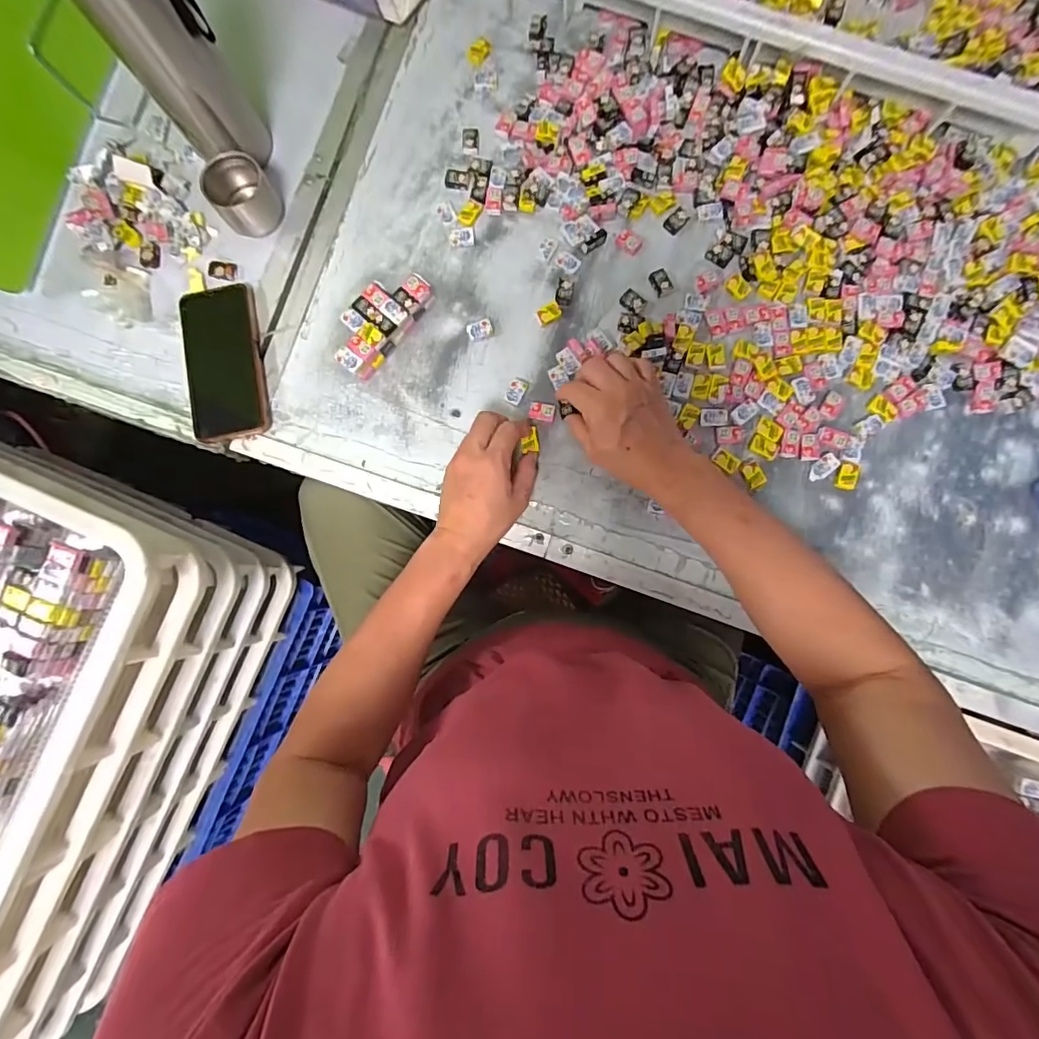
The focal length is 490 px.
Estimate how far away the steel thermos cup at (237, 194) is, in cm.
51.9
